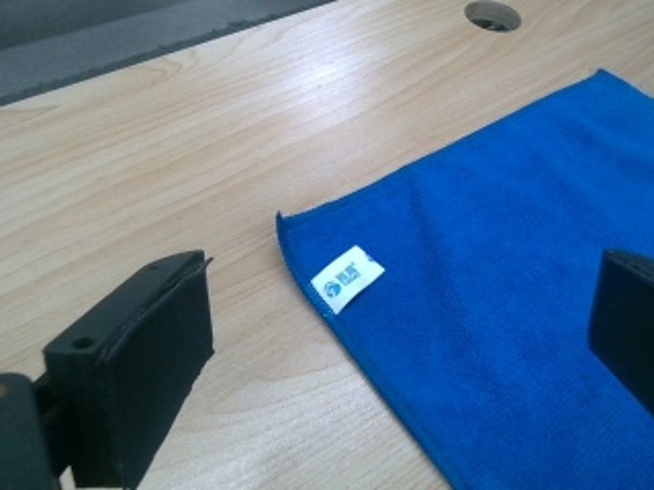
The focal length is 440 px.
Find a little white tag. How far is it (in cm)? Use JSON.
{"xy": [352, 270], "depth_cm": 22.1}
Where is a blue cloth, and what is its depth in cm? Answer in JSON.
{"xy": [587, 176], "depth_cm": 27.3}
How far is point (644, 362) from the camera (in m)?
0.082
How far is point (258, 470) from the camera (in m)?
0.171
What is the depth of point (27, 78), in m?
1.148
